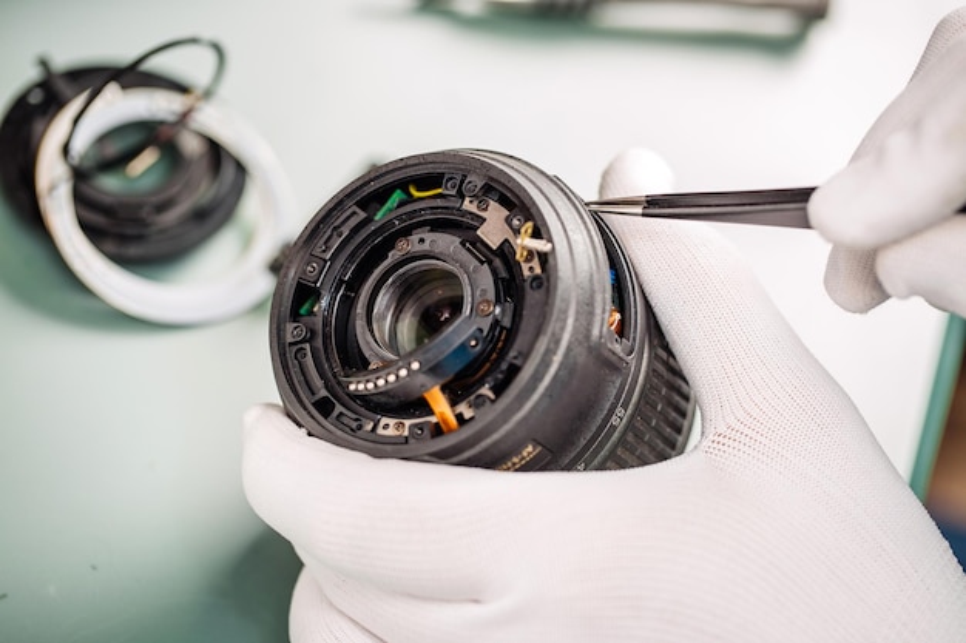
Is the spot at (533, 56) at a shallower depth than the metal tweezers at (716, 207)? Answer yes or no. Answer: No.
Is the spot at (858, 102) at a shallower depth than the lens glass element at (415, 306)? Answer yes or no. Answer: No.
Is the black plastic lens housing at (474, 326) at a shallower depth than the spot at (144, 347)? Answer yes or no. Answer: Yes.
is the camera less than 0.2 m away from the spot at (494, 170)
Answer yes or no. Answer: No.
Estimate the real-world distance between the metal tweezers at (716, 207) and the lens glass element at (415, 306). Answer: approx 7.4 cm
